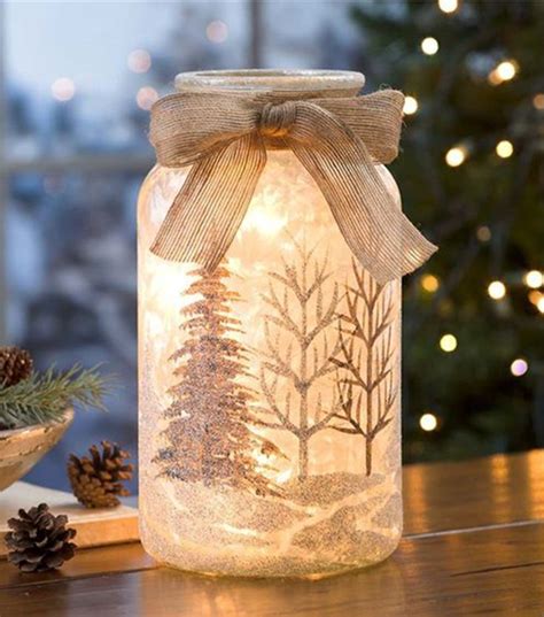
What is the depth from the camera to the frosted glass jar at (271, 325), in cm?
118.2
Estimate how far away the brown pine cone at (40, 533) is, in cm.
121.7
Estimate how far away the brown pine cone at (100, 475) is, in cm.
130.4
